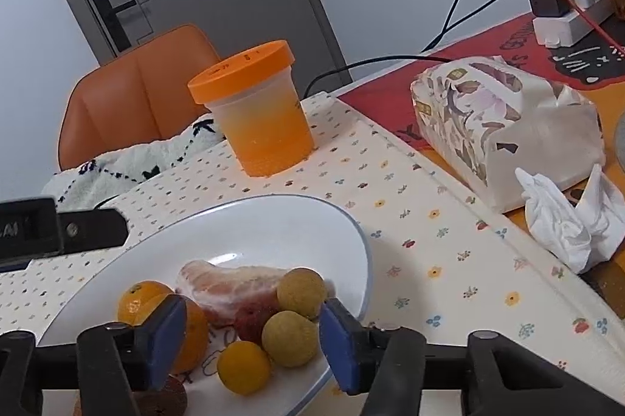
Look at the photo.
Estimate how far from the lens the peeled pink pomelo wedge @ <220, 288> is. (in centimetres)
Roughly 25.0 centimetres from the viewpoint.

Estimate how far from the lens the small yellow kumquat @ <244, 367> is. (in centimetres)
Roughly 19.4 centimetres from the viewpoint.

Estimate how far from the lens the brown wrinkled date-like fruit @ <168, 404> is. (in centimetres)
Roughly 19.6 centimetres from the viewpoint.

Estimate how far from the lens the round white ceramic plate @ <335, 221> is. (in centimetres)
Roughly 24.0 centimetres from the viewpoint.

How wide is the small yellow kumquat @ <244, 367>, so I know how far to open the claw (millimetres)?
Somewhere near 26 millimetres.

